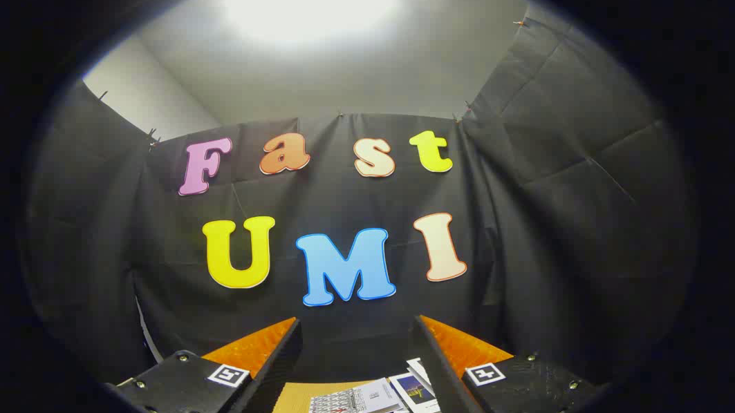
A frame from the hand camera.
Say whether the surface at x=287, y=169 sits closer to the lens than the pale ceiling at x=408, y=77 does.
Yes
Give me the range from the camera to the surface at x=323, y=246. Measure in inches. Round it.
~32 in
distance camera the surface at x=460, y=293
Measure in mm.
~744 mm
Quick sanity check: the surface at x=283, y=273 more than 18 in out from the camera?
Yes
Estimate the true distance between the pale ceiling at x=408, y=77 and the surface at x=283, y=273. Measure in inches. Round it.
~81 in
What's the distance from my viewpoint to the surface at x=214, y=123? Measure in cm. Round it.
~212 cm
